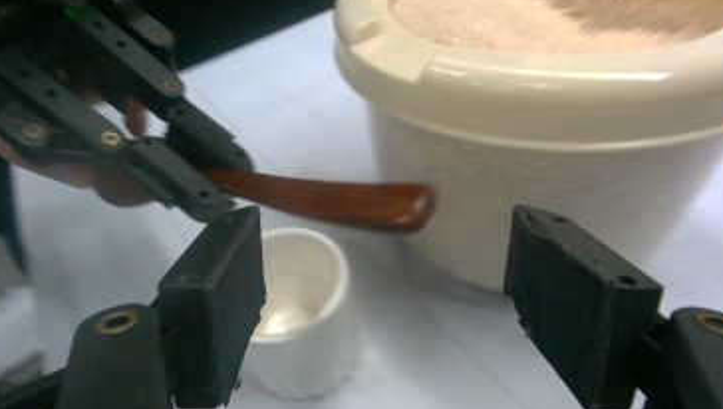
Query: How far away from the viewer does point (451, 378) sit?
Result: I'd estimate 22.3 cm.
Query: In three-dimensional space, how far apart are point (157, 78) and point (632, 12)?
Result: Around 22.6 cm, point to point.
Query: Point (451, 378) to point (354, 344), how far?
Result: ~5.3 cm
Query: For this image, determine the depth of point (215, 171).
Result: It's roughly 17.0 cm from the lens.
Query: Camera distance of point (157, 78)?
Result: Point (157, 78) sits about 16.4 cm away.
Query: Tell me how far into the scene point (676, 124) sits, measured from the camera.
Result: The camera is 13.7 cm from point (676, 124).
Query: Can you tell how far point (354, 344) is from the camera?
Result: 22.5 cm, roughly.
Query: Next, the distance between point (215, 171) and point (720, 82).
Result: Just about 17.3 cm.
